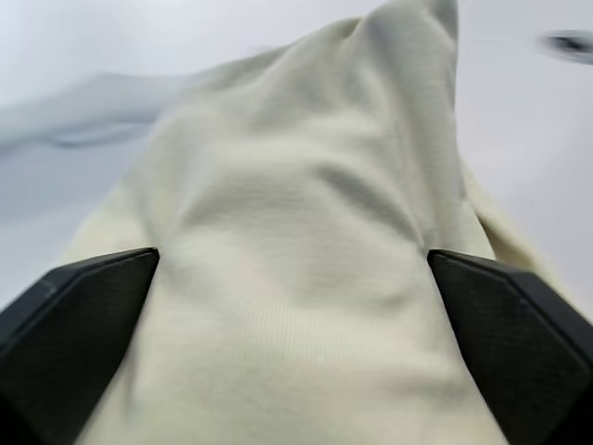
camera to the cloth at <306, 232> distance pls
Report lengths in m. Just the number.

0.080

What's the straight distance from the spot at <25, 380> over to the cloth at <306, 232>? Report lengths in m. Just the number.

0.066

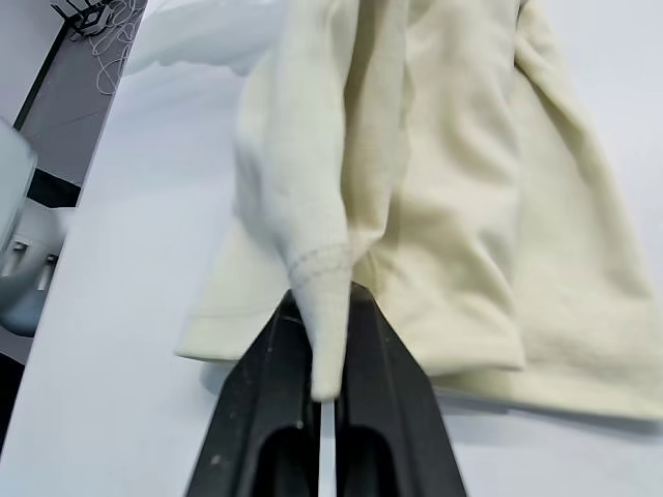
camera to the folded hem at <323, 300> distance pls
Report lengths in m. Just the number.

0.064

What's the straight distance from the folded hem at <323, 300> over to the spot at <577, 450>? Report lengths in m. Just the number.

0.108

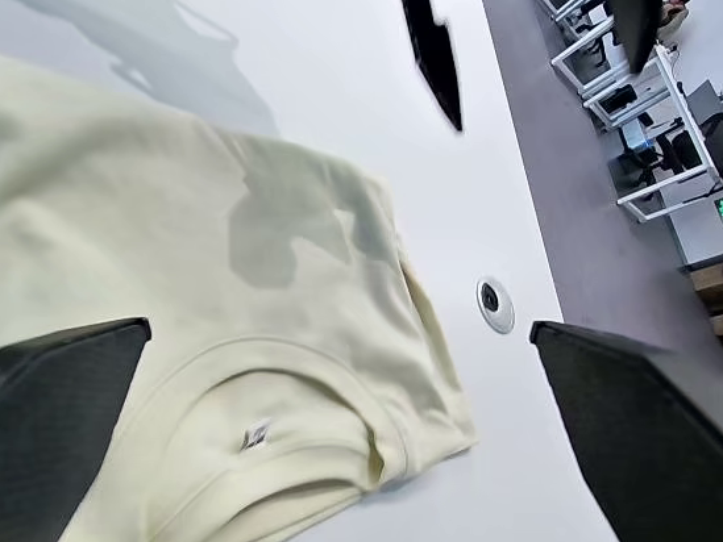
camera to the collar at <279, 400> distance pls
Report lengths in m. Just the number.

0.206

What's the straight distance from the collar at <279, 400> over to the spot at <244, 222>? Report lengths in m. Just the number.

0.105

